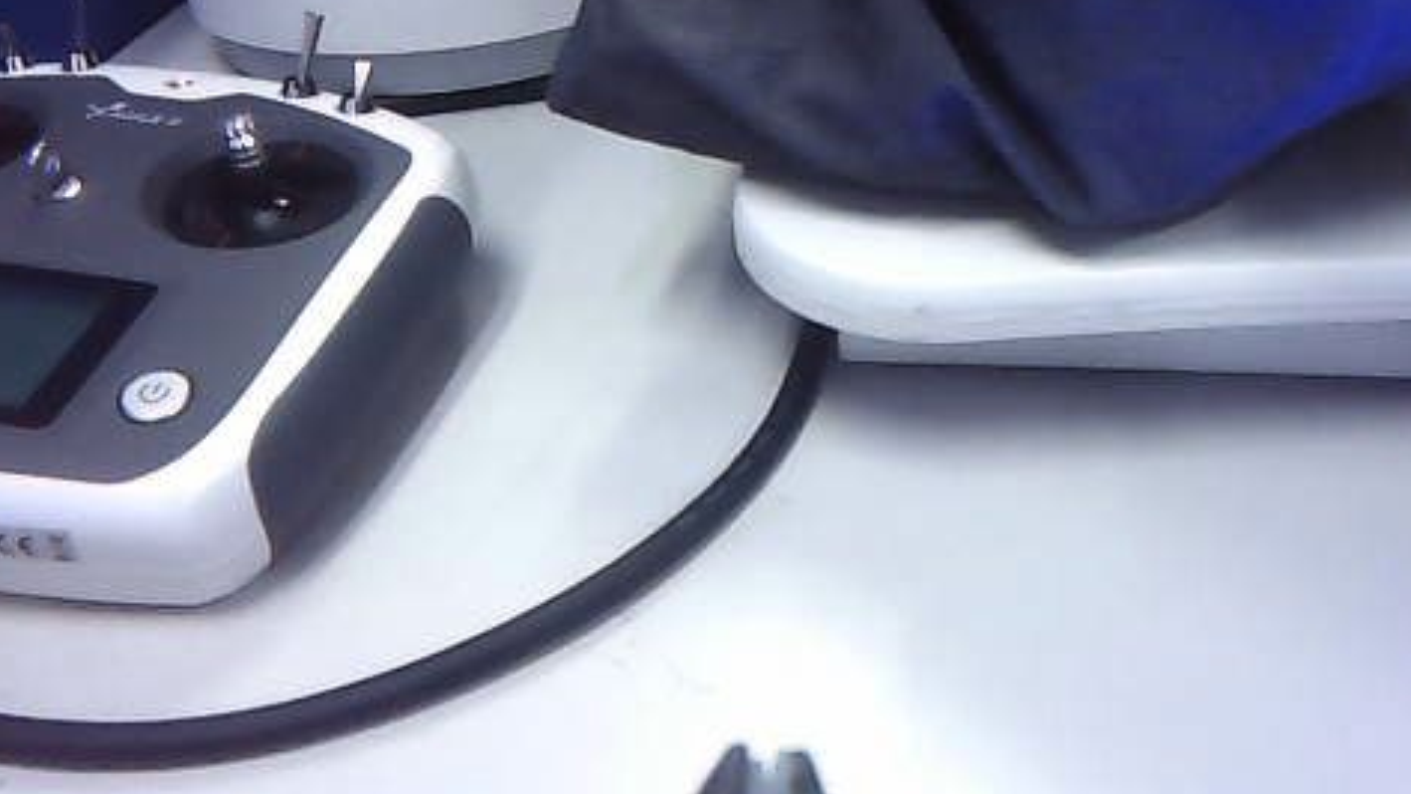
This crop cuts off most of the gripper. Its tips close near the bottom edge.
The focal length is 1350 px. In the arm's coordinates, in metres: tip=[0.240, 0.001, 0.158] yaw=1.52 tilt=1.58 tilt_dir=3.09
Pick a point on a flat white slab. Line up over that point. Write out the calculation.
Flat white slab: pixel (1173, 258)
Where the gripper would land: below the picture
Error right in the picture ≈ 0.064 m
Error up in the picture ≈ 0.195 m
Picture right, in the arm's axes = (cos(yaw), sin(yaw)) = (cos(1.52), sin(1.52)) = (0.051, 0.999)
Picture up, in the arm's axes = (-sin(yaw), cos(yaw)) = (-0.999, 0.051)
Move = error right · picture right + error up · picture up = 0.064 · (0.051, 0.999) + 0.195 · (-0.999, 0.051) = (-0.192, 0.074) m
New position = tip + move = (0.240, 0.001) + (-0.192, 0.074) = (0.048, 0.075) m
Length of the move = √((-0.192)² + 0.074²) = 0.206 m
Lined up before the move (within 0.02 m)? 0.206 ≥ 0.02, so no
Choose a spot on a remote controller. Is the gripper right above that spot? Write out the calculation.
Remote controller: pixel (144, 317)
Where the gripper would land: below the picture
Error right in the picture ≈ -0.165 m
Error up in the picture ≈ 0.189 m
Picture right, in the arm's axes = (cos(yaw), sin(yaw)) = (cos(1.52), sin(1.52)) = (0.051, 0.999)
Picture up, in the arm's axes = (-sin(yaw), cos(yaw)) = (-0.999, 0.051)
Move = error right · picture right + error up · picture up = -0.165 · (0.051, 0.999) + 0.189 · (-0.999, 0.051) = (-0.197, -0.155) m
New position = tip + move = (0.240, 0.001) + (-0.197, -0.155) = (0.043, -0.154) m
Length of the move = √((-0.197)² + (-0.155)²) = 0.251 m
Lined up (within 0.02 m)? 0.251 ≥ 0.02, so no
